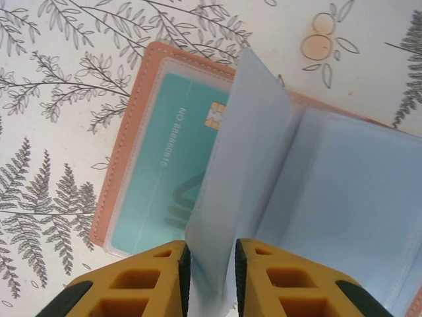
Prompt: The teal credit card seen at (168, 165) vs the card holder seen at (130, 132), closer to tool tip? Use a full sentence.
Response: Checking the teal credit card seen at (168, 165) against the card holder seen at (130, 132), the one nearer my gripper is the teal credit card.

